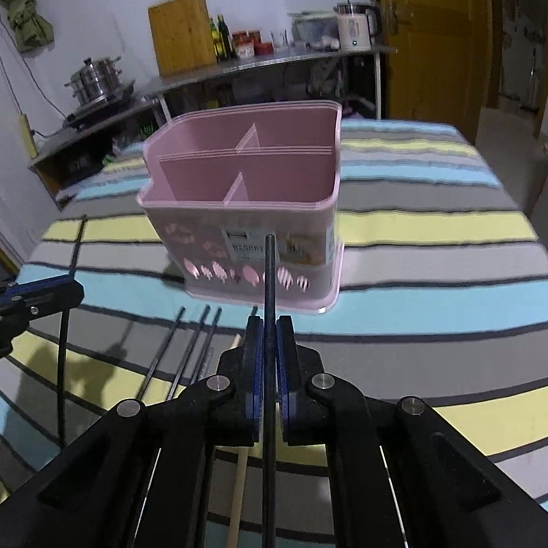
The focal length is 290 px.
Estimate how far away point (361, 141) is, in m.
0.429
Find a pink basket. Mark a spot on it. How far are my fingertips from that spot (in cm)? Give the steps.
Where the fingertips would meet: at (268, 332), depth ≈ 12.9 cm
Pink basket: at (193, 243), depth ≈ 21.5 cm
Ahead = object depth - fingertip depth = 21.5 - 12.9 = 8.6 cm
Right of the fingertips ≈ -5.6 cm
Down from the fingertips ≈ -4.3 cm
Distance = √(ahead² + right² + down²) = √(8.6² + (-5.6)² + (-4.3)²) = 11.1 cm
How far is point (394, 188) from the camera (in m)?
0.320
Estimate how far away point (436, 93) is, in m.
1.292
